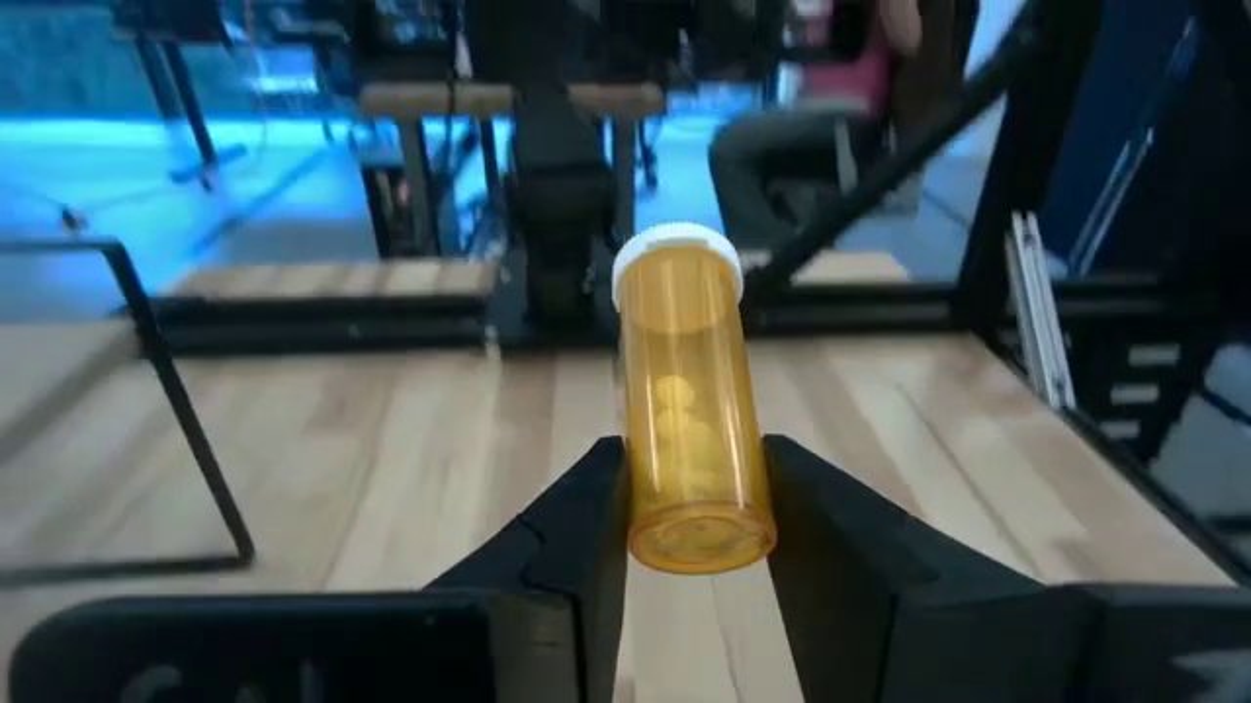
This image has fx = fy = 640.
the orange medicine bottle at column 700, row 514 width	0.020 meters
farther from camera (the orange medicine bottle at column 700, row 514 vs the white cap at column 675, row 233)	the white cap
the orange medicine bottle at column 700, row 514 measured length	0.063 meters
